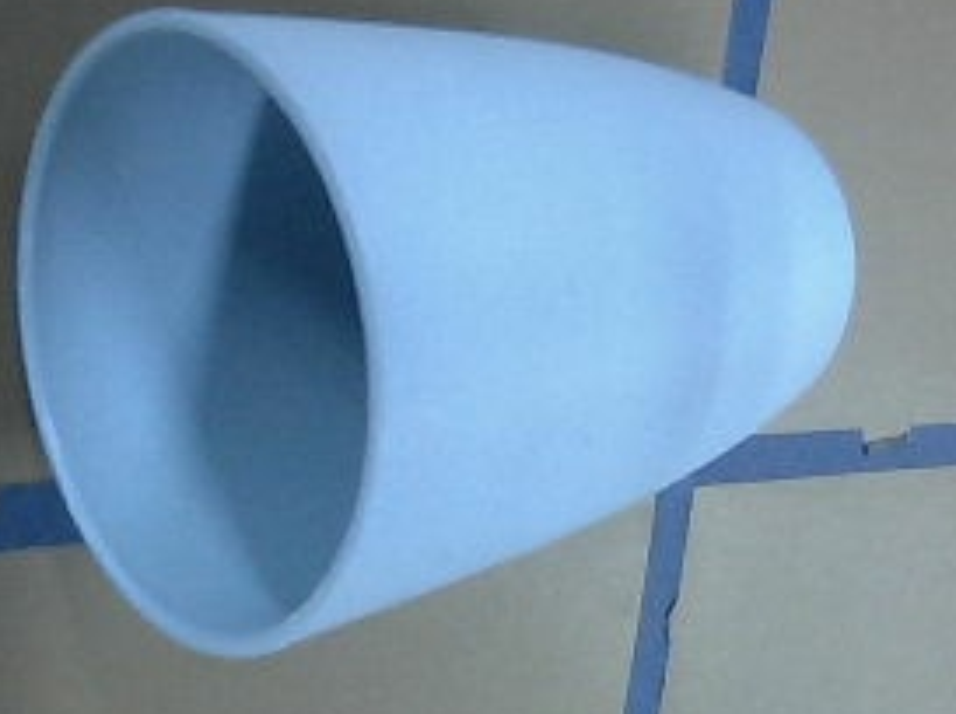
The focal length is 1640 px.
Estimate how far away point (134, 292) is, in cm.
22.5
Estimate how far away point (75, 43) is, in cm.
22.5
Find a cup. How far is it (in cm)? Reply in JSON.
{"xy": [390, 302], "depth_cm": 17.3}
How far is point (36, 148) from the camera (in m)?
0.214
